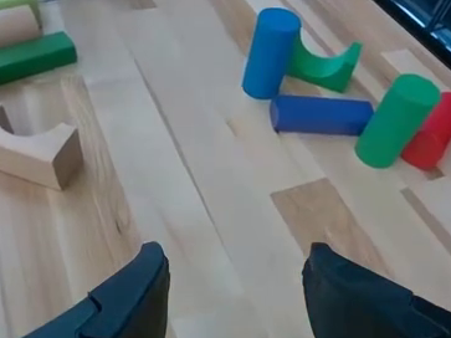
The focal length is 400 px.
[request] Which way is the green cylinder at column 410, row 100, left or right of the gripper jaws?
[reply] right
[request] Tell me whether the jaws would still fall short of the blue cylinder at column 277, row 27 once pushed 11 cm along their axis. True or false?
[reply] true
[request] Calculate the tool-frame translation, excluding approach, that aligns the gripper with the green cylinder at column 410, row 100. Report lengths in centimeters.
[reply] right by 11.8 cm; up by 2.7 cm
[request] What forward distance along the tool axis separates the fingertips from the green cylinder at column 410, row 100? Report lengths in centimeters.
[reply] 15.0 cm
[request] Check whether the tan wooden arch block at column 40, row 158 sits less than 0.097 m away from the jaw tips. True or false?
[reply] false
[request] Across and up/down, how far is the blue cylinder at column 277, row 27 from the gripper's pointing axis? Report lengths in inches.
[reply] right by 1.7 in; up by 2.7 in
